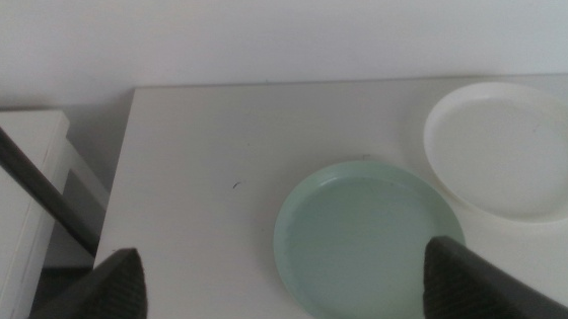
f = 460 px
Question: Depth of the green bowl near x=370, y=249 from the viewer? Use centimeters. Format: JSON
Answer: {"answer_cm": 46.7}

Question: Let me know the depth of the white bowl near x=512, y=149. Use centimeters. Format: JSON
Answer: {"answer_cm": 53.6}

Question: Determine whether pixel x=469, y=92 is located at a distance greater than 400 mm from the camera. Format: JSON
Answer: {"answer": true}

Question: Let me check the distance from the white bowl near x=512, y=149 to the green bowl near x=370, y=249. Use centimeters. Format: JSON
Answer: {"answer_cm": 21.4}

